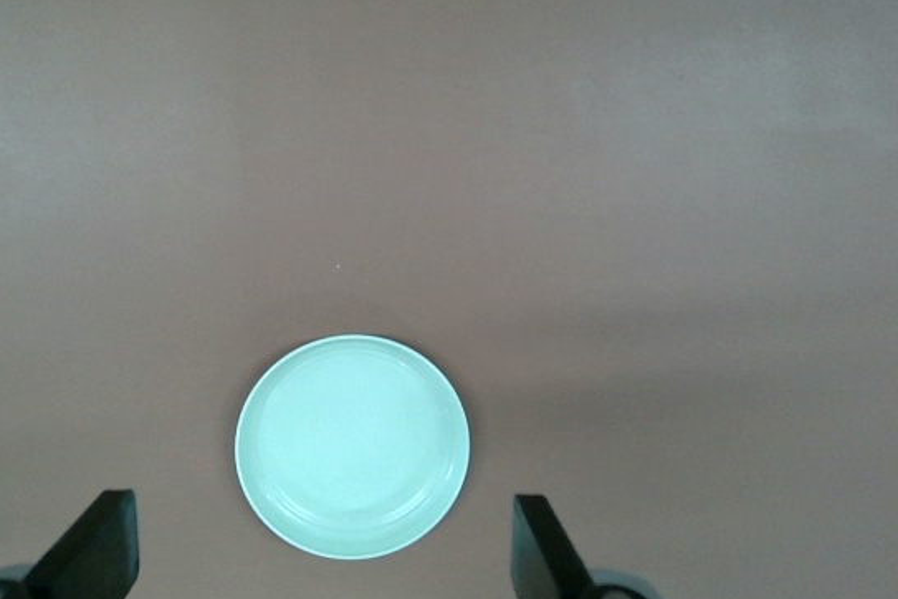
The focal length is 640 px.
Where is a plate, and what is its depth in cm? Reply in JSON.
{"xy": [353, 429], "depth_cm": 56.0}
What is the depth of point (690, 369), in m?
0.57
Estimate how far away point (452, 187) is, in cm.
54.0
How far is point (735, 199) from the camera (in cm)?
55.2
